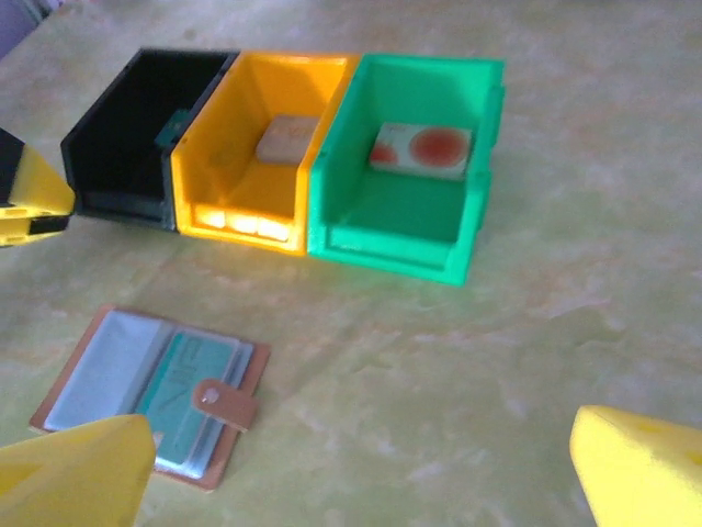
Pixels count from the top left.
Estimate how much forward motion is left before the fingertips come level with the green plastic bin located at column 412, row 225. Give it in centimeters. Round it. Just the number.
27

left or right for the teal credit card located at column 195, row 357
left

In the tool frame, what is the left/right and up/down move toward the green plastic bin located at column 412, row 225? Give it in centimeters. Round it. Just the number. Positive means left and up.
-5, -5

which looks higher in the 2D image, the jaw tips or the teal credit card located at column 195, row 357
the teal credit card located at column 195, row 357

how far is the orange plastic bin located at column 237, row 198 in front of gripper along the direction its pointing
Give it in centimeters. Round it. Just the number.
33

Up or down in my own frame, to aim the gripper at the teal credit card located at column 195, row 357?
down

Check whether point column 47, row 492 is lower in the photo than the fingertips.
yes

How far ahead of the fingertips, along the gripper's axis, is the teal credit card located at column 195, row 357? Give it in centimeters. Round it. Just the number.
19

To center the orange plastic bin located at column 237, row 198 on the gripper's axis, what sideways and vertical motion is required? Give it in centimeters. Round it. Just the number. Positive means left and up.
11, -4

